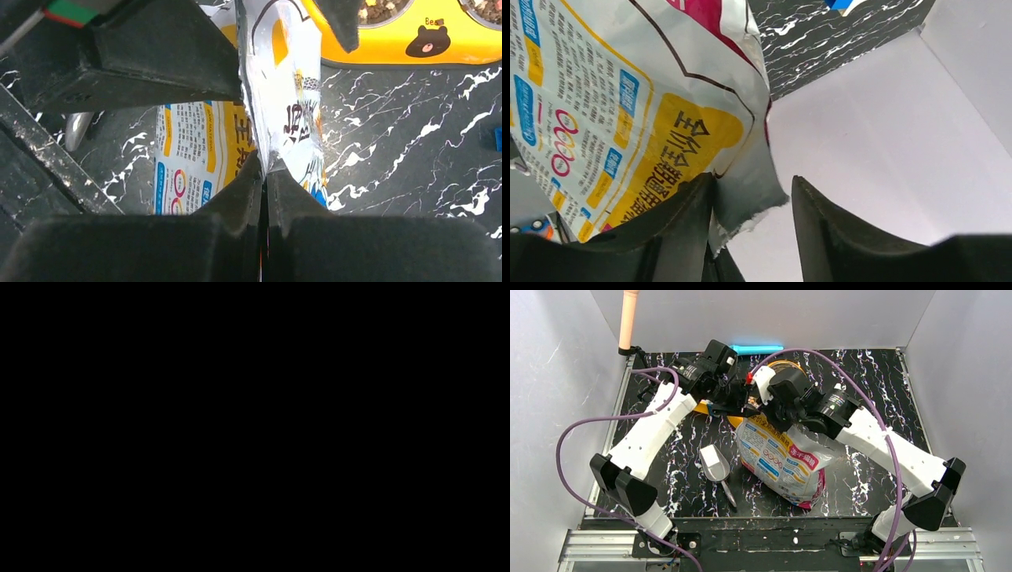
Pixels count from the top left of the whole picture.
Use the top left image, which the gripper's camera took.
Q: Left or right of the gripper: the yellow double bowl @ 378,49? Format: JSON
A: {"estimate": "right"}
